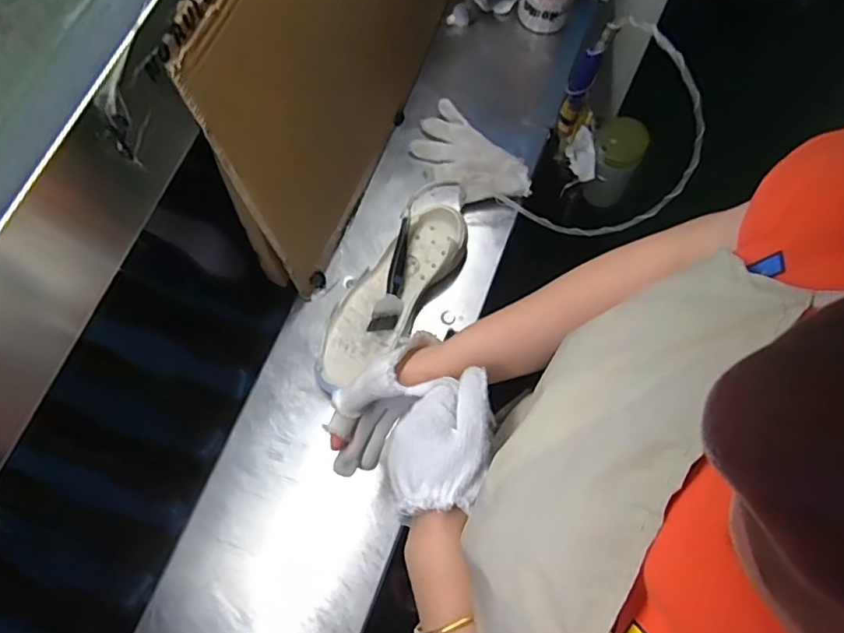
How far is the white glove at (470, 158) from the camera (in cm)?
78.4
